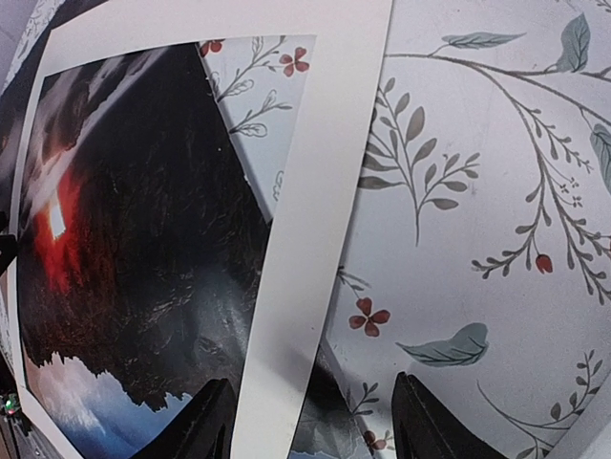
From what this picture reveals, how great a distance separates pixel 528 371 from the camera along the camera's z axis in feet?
0.259

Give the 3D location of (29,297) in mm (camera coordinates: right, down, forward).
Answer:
(-233, 58, 199)

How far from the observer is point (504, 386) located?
0.082 meters

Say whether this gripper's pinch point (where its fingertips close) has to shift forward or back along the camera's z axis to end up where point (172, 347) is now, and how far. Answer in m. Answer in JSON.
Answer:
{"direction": "forward", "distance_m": 0.036}

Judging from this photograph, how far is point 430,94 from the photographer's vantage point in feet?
0.298

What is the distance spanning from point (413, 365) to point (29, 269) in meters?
0.280

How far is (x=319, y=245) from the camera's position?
0.341 ft

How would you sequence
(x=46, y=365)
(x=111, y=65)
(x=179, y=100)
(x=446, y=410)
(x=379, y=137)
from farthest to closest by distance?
(x=46, y=365), (x=111, y=65), (x=179, y=100), (x=379, y=137), (x=446, y=410)

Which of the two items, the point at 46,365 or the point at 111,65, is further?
the point at 46,365

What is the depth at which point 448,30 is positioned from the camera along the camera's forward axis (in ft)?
0.286

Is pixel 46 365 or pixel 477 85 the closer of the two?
pixel 477 85

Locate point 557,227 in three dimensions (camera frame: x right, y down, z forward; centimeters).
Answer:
(7.4, 0.0, 7.7)

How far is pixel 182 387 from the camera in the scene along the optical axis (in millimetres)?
128

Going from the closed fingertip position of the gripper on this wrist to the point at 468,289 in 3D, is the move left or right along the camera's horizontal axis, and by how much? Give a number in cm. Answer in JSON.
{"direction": "right", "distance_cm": 4.6}

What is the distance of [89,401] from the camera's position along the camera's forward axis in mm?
165

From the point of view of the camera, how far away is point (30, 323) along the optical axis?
20.2 centimetres

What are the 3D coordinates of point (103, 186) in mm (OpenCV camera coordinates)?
(-108, -22, 148)

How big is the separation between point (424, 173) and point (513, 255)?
37 millimetres

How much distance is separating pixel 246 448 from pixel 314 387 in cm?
4.8

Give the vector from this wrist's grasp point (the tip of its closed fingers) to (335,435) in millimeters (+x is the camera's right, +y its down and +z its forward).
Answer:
(9, 23, 8)

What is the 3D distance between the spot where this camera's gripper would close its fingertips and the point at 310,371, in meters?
0.012

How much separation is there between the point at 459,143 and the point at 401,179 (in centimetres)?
2.1

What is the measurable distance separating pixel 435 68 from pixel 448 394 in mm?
104

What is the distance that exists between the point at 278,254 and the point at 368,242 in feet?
0.101

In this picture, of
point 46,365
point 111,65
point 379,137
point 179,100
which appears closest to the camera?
point 379,137

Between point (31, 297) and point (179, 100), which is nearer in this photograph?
point (179, 100)

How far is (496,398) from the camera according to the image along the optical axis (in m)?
0.082
